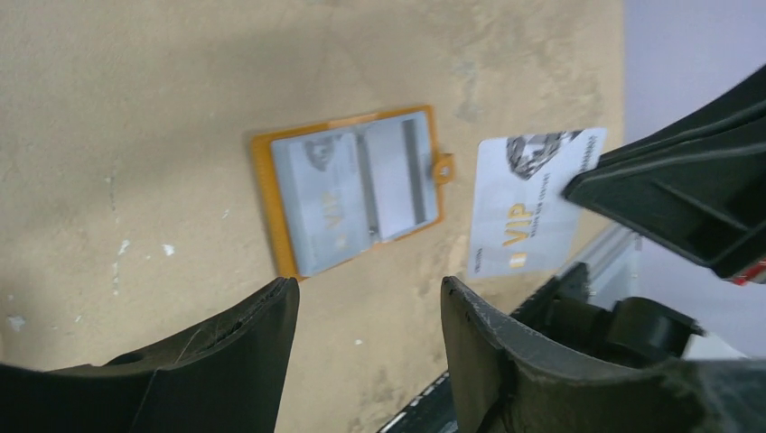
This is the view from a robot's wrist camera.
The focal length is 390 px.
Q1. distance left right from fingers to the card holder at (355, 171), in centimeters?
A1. left: 1.6

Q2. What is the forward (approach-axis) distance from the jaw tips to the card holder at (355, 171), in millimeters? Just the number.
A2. 132

